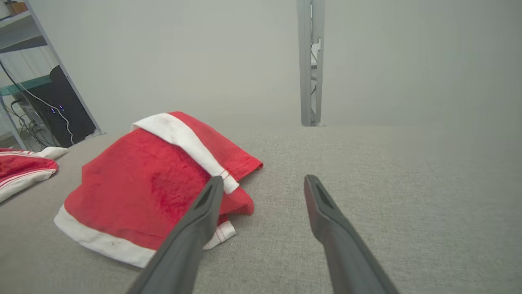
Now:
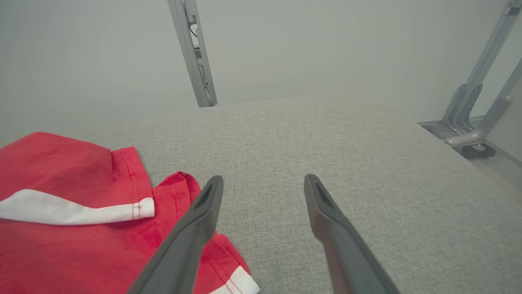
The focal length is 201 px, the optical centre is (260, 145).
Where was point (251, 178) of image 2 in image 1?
[420, 221]
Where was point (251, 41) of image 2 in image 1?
[372, 63]
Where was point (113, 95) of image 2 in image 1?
[229, 105]
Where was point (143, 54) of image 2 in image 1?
[263, 71]
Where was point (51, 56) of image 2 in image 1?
[190, 68]
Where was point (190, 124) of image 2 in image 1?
[320, 144]
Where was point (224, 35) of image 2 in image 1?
[344, 57]
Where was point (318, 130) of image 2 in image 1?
[489, 176]
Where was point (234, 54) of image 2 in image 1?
[350, 75]
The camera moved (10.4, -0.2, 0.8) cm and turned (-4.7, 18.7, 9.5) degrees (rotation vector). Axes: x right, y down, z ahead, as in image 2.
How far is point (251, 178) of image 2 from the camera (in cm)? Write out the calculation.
In image 1: (420, 221)
Lens distortion: small
With the camera's turn undone = (420, 221) rotated by (4.7, -18.7, -9.5) degrees = (337, 174)
Parallax in x = 337 − 251 = 86 px
Pixels from centre = 337 − 260 = 77 px
Depth = (focal length × move right − pixels from centre × move ahead) ÷ parallax = (201 × 10.4 − 77 × 0.8) ÷ 86 = (2090.4 − 61.6) ÷ 86 = 2028.8 ÷ 86 = 23.6 cm
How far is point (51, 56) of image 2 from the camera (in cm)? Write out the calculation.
In image 1: (190, 68)
Lens distortion: too large to triangulate
Estimated depth ≈ 54.8 cm
